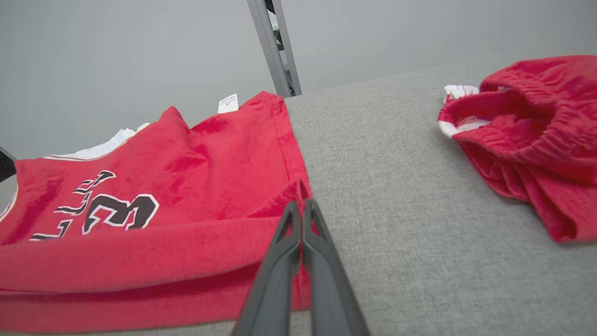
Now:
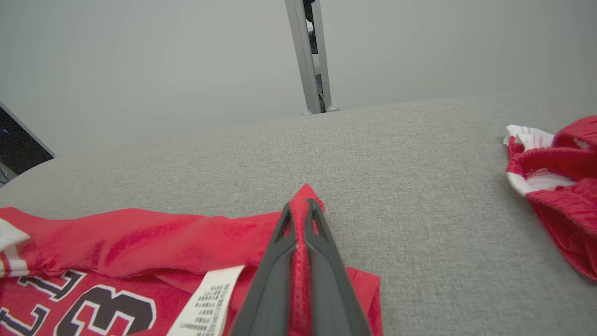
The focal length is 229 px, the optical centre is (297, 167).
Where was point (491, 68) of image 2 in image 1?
[446, 46]
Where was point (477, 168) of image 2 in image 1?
[418, 125]
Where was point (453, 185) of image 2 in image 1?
[396, 140]
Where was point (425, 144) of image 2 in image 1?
[375, 111]
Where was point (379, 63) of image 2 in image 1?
[343, 50]
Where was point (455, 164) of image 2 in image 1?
[400, 124]
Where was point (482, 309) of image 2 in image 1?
[414, 232]
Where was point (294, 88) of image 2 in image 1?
[264, 81]
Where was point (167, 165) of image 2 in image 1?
hidden
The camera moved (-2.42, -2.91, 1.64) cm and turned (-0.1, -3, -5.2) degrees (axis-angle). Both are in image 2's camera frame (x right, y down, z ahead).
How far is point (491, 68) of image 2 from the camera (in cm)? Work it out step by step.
In image 1: (446, 46)
Lens distortion: too large to triangulate
Depth ≈ 44.5 cm
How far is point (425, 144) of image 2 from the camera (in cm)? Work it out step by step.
In image 1: (375, 111)
Lens distortion: small
With the camera's turn undone = (375, 111) rotated by (0.1, 3, 5.2) degrees = (394, 117)
Parallax in x = 394 - 425 = -31 px
Pixels from centre = 394 - 297 = 97 px
Depth = (focal length * move right - pixels from centre * move ahead) / parallax = (229 * (-2.42) - 97 * 1.64) / (-31) = (-554.18 - 159.08) / (-31) = -713.26 / (-31) = 23.0 cm
